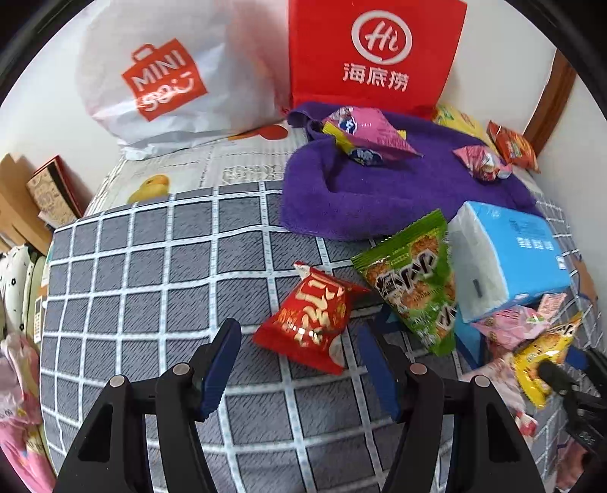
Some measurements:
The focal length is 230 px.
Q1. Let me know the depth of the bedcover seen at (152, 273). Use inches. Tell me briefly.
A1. It's roughly 6.3 in from the lens.

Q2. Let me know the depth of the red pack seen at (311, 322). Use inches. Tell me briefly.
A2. It's roughly 5.1 in from the lens.

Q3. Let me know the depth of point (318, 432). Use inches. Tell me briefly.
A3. It's roughly 4.4 in from the lens.

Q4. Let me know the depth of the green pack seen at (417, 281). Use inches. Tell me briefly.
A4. It's roughly 5.0 in from the lens.

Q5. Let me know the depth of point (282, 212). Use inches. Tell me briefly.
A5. It's roughly 7.4 in from the lens.

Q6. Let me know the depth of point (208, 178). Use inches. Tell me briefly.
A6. It's roughly 8.8 in from the lens.

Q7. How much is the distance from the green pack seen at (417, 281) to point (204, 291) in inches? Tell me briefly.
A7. About 5.6 in, straight-line.

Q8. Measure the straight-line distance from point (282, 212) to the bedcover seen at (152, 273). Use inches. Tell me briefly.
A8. They're about 4.7 in apart.

